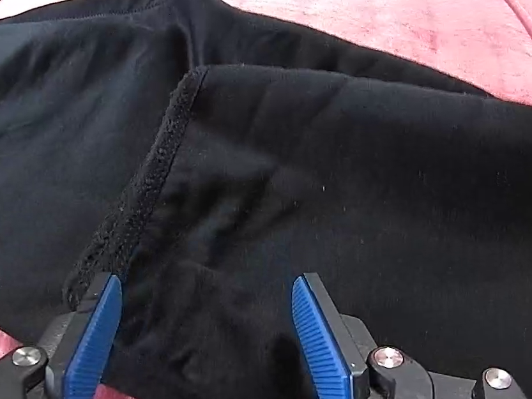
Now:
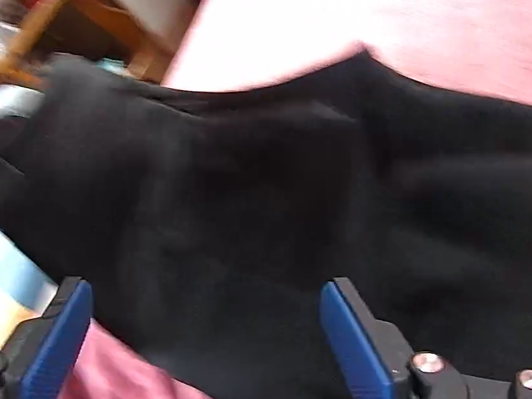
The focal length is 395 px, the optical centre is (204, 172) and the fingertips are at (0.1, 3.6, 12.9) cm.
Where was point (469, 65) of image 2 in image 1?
[300, 12]
